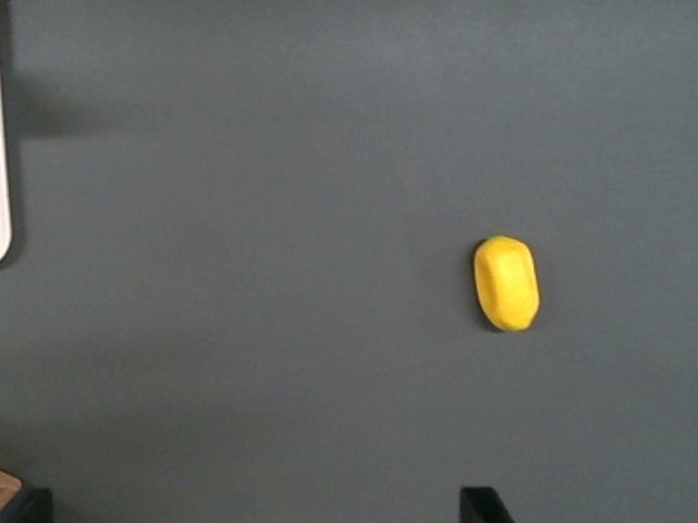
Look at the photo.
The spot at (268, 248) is 0 cm above the table.
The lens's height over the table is 59 cm.
